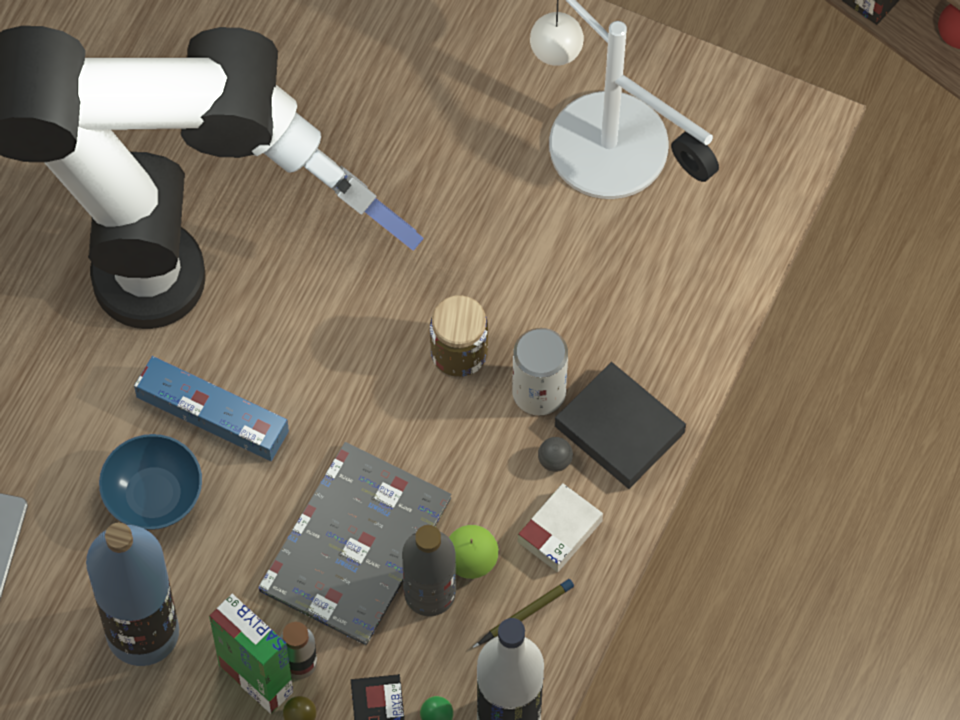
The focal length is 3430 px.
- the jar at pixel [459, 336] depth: 14 ft
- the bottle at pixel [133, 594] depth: 13 ft
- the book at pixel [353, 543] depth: 14 ft
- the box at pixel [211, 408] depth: 14 ft
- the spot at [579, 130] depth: 14 ft
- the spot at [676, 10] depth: 17 ft
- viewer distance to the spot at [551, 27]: 14 ft
